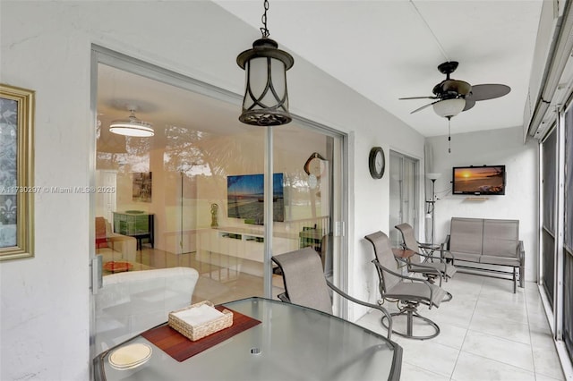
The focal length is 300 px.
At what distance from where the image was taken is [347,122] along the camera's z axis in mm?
3182

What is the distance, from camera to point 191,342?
1.25m

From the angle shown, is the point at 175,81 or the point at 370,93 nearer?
the point at 175,81

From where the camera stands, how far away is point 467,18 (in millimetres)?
2020

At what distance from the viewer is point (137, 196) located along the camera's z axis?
1.64 m

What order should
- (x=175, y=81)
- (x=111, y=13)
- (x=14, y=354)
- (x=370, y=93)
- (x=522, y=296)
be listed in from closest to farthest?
1. (x=14, y=354)
2. (x=111, y=13)
3. (x=175, y=81)
4. (x=370, y=93)
5. (x=522, y=296)

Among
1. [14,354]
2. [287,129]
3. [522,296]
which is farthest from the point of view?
[522,296]

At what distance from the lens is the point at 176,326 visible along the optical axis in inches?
52.3

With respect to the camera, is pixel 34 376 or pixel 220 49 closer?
pixel 34 376

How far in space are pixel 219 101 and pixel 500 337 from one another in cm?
350

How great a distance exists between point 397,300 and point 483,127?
12.8ft

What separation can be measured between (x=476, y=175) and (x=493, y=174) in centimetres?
26

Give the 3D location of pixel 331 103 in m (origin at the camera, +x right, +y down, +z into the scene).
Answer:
(0.45, -0.86, 2.94)

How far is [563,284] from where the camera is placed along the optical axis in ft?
9.49

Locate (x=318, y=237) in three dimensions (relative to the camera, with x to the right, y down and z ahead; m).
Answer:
(0.33, 0.48, 3.06)

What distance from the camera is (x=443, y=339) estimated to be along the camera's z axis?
3.00 meters

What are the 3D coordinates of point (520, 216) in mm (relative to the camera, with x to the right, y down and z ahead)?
(4074, 460, 5184)

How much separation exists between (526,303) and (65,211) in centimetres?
513

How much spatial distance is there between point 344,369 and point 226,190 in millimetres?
1412

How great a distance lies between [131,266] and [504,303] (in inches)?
179

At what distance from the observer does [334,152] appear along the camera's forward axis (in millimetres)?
3229

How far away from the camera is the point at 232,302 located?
174 cm
